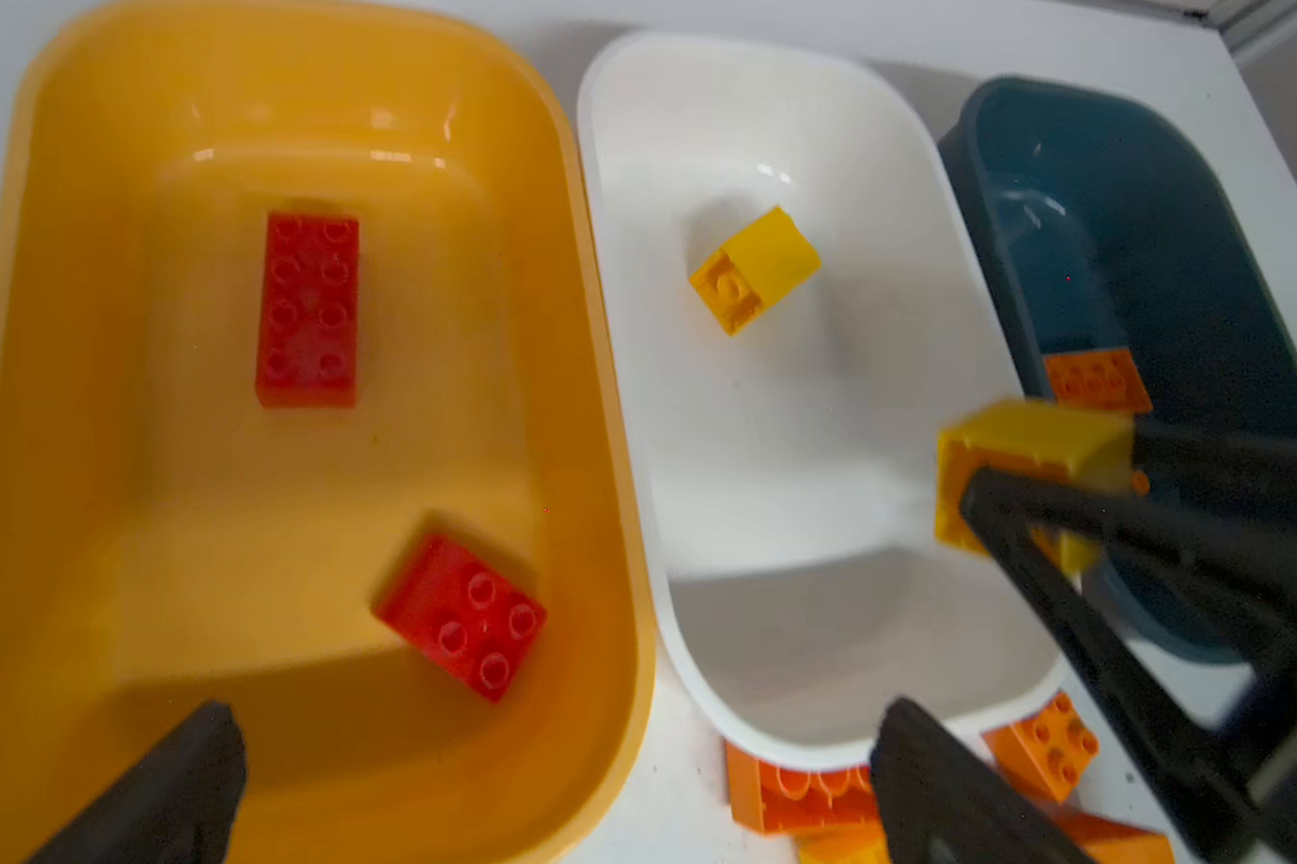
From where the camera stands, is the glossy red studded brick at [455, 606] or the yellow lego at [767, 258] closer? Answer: glossy red studded brick
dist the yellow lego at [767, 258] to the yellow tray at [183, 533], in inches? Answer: 9.3
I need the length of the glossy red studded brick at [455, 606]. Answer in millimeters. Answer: 46
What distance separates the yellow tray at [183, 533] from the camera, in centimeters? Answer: 21.2
